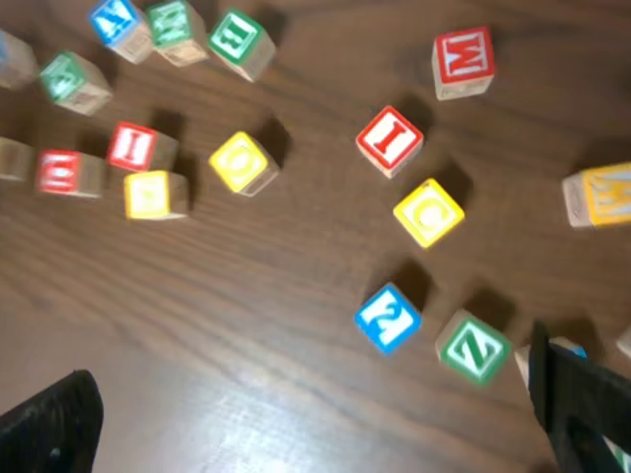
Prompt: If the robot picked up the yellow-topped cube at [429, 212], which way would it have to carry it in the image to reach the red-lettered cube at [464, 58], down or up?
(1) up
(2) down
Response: (1) up

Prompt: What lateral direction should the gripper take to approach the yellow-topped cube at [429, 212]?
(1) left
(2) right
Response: (2) right

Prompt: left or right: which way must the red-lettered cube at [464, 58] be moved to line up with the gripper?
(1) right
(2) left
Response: (2) left

